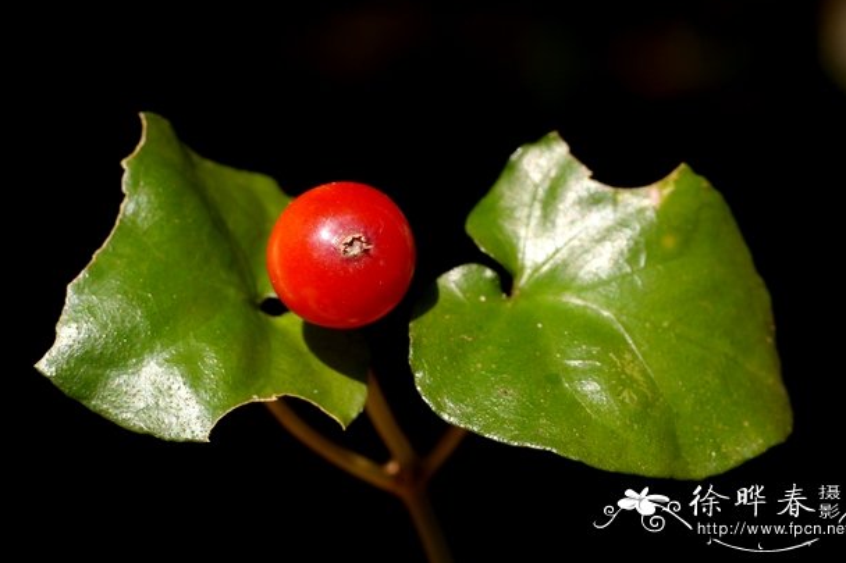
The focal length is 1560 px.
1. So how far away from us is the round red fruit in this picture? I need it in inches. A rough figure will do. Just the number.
3
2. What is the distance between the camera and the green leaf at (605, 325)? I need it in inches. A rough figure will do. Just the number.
3
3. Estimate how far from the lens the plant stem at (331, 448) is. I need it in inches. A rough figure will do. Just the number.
4
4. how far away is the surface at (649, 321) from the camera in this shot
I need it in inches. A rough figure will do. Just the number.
3
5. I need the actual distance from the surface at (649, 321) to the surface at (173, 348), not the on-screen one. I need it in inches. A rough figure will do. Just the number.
1
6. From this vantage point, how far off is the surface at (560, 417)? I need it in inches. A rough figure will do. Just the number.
3
